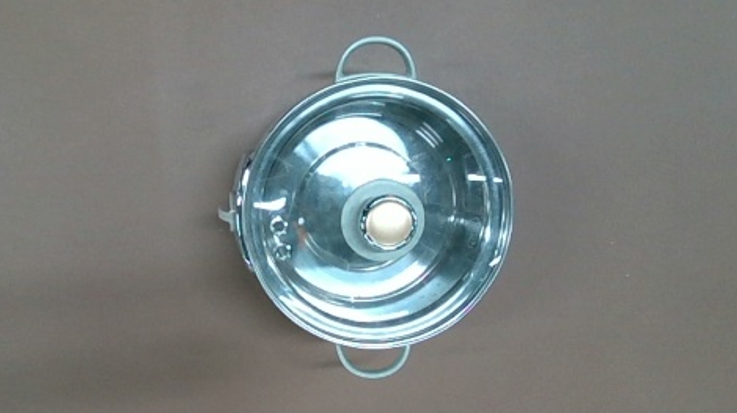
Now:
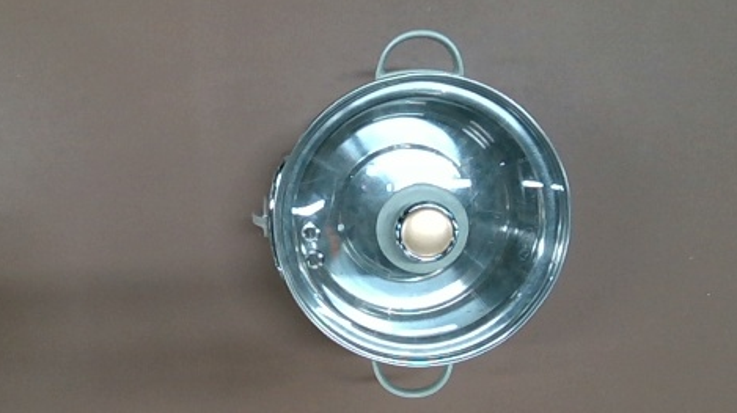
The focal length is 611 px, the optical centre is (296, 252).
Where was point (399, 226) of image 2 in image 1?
[364, 218]
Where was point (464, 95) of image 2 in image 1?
[417, 96]
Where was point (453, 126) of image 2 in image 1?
[405, 125]
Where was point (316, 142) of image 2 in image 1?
[281, 140]
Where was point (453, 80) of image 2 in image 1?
[407, 83]
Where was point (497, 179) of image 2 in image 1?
[444, 174]
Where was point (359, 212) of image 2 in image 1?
[319, 207]
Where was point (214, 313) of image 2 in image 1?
[178, 307]
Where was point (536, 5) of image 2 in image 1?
[475, 14]
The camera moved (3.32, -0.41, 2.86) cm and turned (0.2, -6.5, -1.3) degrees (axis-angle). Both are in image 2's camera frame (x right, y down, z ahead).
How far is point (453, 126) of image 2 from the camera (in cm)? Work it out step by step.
In image 1: (405, 125)
Lens distortion: small
With the camera's turn undone = (405, 125) rotated by (-0.2, 6.5, 1.3) degrees = (481, 127)
Shift in x = 481 - 453 = 28 px
Pixels from centre = 481 - 296 = 185 px
Depth = (focal length * move right - pixels from centre * move ahead) / shift = (611 * 3.32 - 185 * 2.86) / 28 = (2028.52 - 529.1) / 28 = 1499.42 / 28 = 53.6 cm
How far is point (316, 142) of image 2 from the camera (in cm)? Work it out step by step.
In image 1: (281, 140)
Lens distortion: small
With the camera's turn undone = (281, 140) rotated by (-0.2, 6.5, 1.3) degrees = (353, 142)
Shift in x = 353 - 316 = 37 px
Pixels from centre = 353 - 296 = 57 px
Depth = (focal length * move right - pixels from centre * move ahead) / shift = (611 * 3.32 - 57 * 2.86) / 37 = (2028.52 - 163.02) / 37 = 1865.5 / 37 = 50.4 cm
